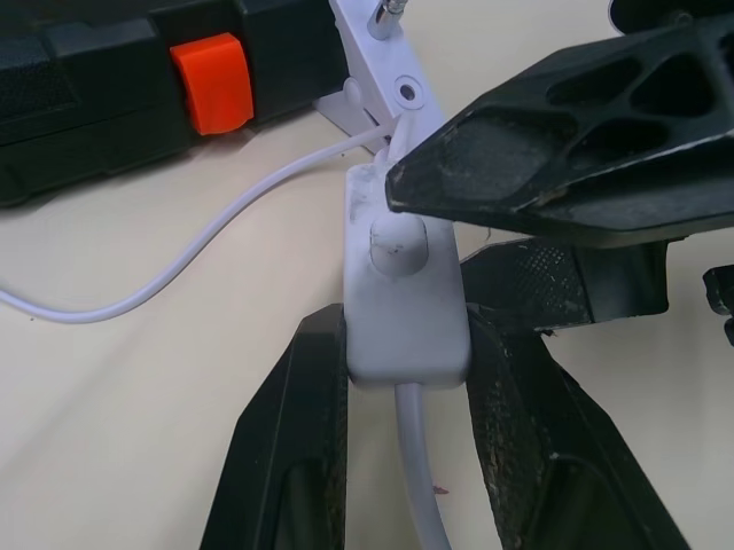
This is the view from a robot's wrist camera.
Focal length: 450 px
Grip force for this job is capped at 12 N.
<question>Does the point at 404,293 fall at a range of less than 6.9cm from the camera?</question>
<answer>No.</answer>
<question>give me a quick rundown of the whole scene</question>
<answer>A pale block with a round spot on its face sits between black gripper jaws, with a cable running out of its near end. Behind it are a pale bracket with holes and part of a black case with an orange latch-like piece. Everything is over a plain cream surface.</answer>
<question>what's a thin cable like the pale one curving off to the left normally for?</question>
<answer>It normally carries electrical power or signals.</answer>
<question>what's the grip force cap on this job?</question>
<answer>The grip force cap is 12 N.</answer>
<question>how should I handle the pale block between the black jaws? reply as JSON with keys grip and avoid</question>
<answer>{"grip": "hold it lightly by its flat sides", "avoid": "pulling on the attached cable or pressing the round spot on its face"}</answer>
<question>Judge whether the surface at 290,424 lies more than 10cm away from the camera.</question>
<answer>No.</answer>
<question>Which lies at the greater depth: the surface at 432,270 or the surface at 95,164? Tell me briefly.</question>
<answer>I think the surface at 95,164.</answer>
